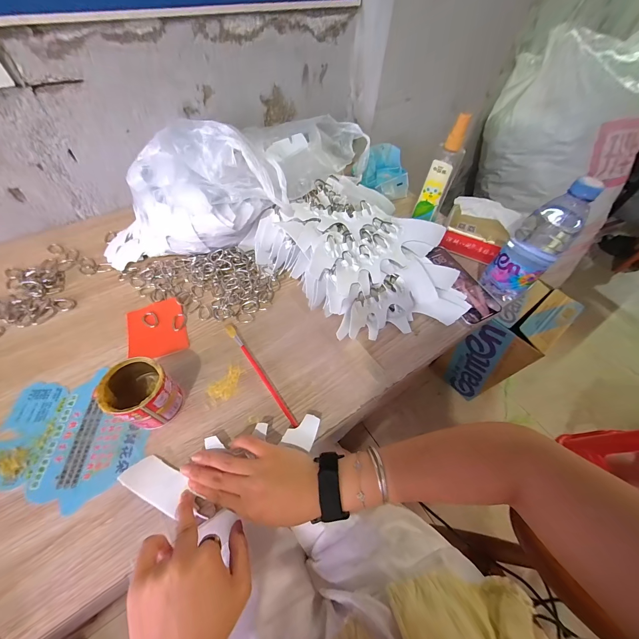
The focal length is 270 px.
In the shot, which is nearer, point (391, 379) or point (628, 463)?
point (391, 379)

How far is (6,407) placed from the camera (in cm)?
34.4

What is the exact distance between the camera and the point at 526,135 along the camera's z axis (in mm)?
794

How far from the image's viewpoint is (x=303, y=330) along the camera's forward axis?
0.421 meters

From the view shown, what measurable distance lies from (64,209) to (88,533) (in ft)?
1.786

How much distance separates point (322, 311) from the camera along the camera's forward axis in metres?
0.437

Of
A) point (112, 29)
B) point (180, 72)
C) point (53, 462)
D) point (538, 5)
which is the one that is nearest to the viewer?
point (53, 462)

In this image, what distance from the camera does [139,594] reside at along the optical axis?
8.08 inches

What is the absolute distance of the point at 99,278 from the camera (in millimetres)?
462

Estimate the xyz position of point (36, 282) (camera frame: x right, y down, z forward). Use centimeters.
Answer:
(-45.2, -6.0, 43.6)

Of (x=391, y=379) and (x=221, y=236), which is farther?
(x=221, y=236)

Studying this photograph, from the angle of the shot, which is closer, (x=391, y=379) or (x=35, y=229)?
(x=391, y=379)

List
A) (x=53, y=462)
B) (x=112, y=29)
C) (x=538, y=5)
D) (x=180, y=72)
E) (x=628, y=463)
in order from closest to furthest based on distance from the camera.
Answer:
(x=53, y=462) → (x=112, y=29) → (x=180, y=72) → (x=538, y=5) → (x=628, y=463)

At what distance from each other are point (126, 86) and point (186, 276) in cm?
32.1

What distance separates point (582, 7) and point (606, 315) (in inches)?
38.97

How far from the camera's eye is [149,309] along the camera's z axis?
1.406 ft

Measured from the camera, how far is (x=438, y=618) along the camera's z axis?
0.318 metres

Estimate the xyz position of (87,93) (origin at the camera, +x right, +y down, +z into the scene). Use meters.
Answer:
(-0.361, -0.352, 0.426)

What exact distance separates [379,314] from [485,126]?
912 millimetres

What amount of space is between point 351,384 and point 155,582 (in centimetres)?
26.2

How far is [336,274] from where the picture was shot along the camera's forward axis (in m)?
0.400

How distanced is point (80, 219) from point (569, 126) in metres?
1.163

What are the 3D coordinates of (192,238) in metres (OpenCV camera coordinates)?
(-0.203, -0.130, 0.438)
